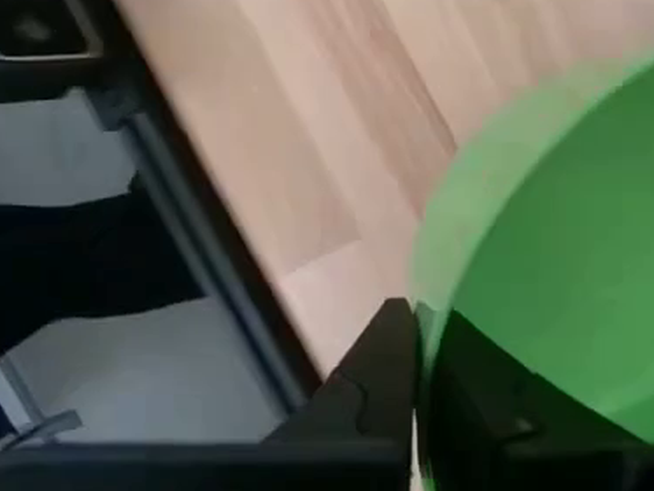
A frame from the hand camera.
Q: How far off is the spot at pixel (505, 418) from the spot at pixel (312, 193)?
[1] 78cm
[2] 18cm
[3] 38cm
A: 2
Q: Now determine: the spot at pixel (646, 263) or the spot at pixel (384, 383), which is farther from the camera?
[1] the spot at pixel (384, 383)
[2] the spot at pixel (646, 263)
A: 2
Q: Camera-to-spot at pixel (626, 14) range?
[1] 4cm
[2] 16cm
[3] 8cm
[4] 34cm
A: 2
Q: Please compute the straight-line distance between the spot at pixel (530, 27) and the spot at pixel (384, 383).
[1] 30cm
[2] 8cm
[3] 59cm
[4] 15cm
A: 4
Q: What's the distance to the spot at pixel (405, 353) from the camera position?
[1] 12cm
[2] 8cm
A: 2
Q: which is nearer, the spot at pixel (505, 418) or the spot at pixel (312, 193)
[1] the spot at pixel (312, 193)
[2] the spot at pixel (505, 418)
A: 2
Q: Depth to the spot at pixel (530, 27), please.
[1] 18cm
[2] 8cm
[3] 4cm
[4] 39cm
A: 1
